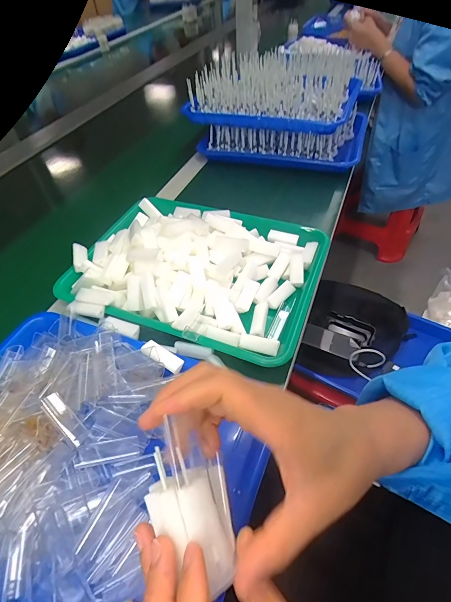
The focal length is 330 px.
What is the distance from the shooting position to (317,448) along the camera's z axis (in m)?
0.183

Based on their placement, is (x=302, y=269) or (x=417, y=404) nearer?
(x=417, y=404)

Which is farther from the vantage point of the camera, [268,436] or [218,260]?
[218,260]

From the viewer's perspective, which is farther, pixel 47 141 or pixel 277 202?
pixel 47 141

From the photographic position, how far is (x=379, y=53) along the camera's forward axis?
1272 millimetres

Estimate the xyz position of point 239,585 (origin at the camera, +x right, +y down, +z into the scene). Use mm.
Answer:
(7, 139, 163)

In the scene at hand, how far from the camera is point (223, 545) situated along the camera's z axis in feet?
0.589

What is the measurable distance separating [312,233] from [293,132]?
273mm

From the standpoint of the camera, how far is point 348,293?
74.9 centimetres

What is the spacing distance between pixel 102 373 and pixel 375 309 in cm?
58.0

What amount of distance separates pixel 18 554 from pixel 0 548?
0.60 inches

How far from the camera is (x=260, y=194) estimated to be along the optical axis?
2.448 feet

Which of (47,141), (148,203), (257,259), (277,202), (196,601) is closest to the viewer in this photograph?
(196,601)

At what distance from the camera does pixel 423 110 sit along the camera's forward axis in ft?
3.632

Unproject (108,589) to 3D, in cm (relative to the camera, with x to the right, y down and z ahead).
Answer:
(-8.8, 21.7, 25.0)

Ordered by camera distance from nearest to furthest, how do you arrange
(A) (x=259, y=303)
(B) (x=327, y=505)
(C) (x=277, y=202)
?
1. (B) (x=327, y=505)
2. (A) (x=259, y=303)
3. (C) (x=277, y=202)

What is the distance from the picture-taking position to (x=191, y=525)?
17.2 centimetres

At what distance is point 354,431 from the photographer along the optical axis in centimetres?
20.8

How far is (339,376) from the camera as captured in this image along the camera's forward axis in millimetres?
660

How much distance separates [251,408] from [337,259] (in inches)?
60.84

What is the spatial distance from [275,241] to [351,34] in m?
1.289

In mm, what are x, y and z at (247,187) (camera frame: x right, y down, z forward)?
(49, -255, 746)

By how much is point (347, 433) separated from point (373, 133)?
53.63 inches
